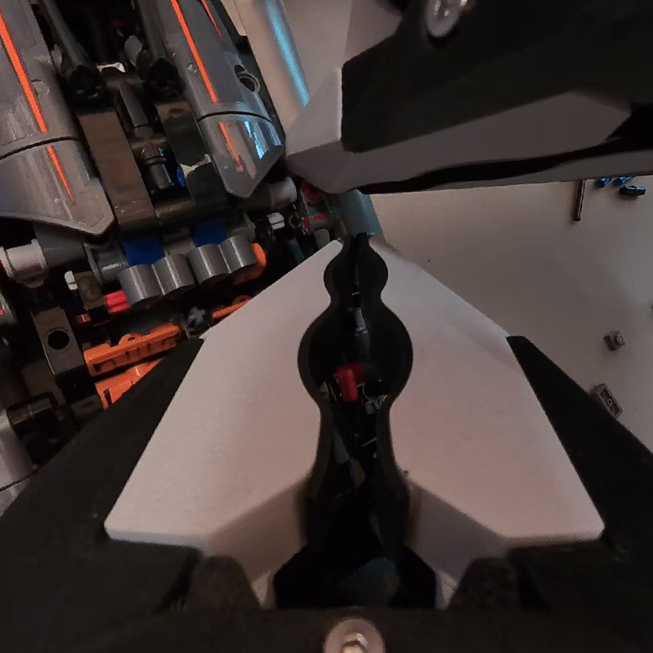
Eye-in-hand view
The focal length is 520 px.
**Question:** How far back is the surface at (161,263) relative to the surface at (142,407), as seen by the camera?
**Answer:** 1.4 inches

**Question:** What depth would a depth sensor at the camera report for the surface at (42,347)?
**Answer:** 4.9 inches

**Question:** Tell which is farther away: the surface at (374,340) or the surface at (646,595).
**Answer:** the surface at (374,340)

**Question:** How far back from the lens is the surface at (439,552)?
**Answer:** 2.8 inches

**Question:** I'd like to know the distance between the surface at (161,263) and the surface at (503,413).
**Answer:** 3.2 inches

**Question:** i need the depth for the surface at (503,413)
**Answer:** 3.1 inches

